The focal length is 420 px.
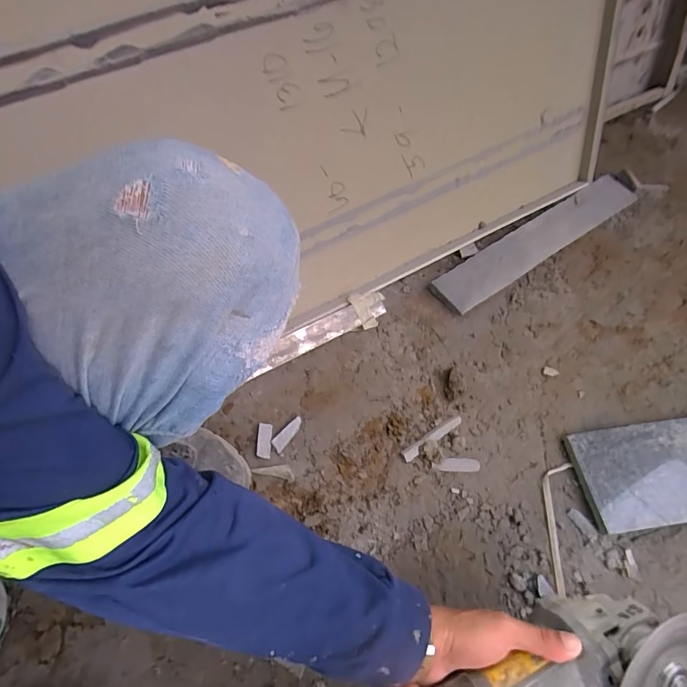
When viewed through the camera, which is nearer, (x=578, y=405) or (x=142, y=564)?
(x=142, y=564)

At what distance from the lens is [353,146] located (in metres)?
0.59

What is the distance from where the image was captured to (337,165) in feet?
1.95

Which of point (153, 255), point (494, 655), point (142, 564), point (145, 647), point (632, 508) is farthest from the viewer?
point (632, 508)

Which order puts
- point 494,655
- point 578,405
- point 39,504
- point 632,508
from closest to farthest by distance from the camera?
point 39,504, point 494,655, point 632,508, point 578,405

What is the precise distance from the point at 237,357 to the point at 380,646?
0.806ft

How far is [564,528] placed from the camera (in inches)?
23.04

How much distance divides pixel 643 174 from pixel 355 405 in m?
0.79

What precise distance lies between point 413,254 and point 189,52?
0.45m

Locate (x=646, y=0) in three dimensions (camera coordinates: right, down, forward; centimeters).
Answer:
(60.1, -68.2, 83.3)

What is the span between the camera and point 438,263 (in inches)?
30.14

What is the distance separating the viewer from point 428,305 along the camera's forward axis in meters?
0.73

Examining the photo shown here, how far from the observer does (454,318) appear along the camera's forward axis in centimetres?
72.2

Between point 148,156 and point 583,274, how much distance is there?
0.77 meters

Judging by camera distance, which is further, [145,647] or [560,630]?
[145,647]

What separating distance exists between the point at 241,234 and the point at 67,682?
614 mm

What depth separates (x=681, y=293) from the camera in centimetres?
75.7

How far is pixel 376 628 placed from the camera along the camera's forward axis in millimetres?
314

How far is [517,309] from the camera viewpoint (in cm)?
73.7

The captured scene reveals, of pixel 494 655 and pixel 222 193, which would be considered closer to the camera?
pixel 222 193

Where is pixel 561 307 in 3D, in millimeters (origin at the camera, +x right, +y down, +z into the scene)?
(385, -63, 740)

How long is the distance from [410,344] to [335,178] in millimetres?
289

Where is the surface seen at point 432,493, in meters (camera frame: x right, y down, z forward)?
(0.128, 0.216, 0.602)
